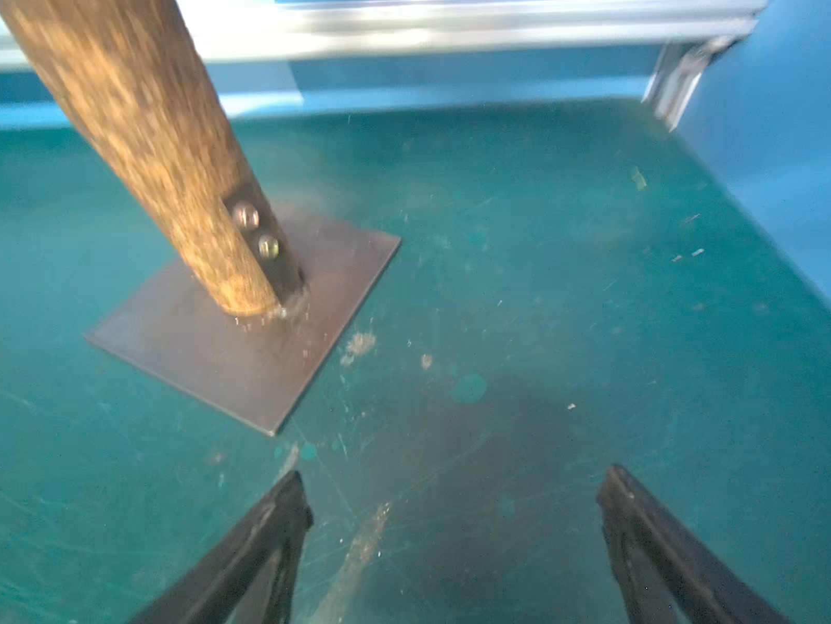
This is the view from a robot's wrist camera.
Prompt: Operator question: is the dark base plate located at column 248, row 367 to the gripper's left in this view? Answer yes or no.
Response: yes

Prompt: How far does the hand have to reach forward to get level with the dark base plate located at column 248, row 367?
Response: 109 millimeters

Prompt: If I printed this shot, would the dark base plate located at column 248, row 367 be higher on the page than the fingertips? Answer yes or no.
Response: yes

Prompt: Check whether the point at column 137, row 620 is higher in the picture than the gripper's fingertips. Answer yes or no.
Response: no

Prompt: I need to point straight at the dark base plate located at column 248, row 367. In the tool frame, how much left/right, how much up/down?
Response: 122 millimeters left and 37 millimeters down

